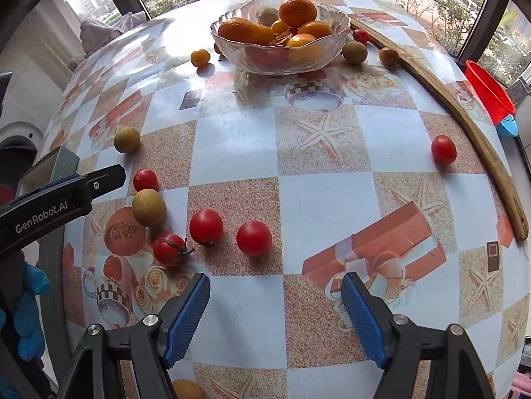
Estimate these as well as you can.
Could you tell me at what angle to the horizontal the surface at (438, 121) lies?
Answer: 0°.
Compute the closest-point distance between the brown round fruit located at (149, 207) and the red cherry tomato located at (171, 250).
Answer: 14 mm.
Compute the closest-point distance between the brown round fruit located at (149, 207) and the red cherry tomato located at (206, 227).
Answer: 26 mm.
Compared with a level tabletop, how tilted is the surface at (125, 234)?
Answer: 0°.
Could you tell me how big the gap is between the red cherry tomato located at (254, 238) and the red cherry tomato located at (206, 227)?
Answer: 12 mm.
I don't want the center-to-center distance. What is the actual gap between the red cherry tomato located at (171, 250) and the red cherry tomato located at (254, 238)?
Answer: 29 mm.
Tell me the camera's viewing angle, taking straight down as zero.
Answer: 20°.
